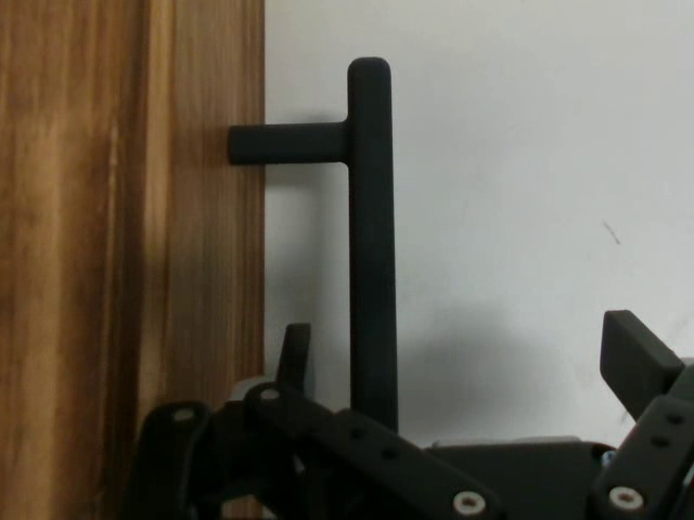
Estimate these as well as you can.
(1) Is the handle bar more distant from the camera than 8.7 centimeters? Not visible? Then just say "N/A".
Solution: Yes.
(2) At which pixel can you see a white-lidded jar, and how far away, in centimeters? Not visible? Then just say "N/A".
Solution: N/A
